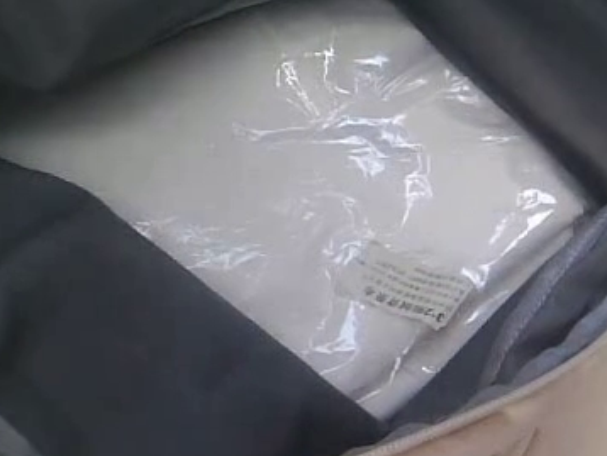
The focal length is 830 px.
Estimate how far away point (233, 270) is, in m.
0.320
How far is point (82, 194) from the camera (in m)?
0.272
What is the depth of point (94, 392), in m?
0.224
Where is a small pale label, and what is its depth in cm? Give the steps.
Location: (392, 280)
Edges: (350, 265), (458, 306)
Size in the image = √((458 − 350)² + (306 − 265)²) = 116 px
True size ≈ 4.6 cm
Depth = focal length × true size / size in the image = 830 × 4.6 / 116 = 32.9 cm
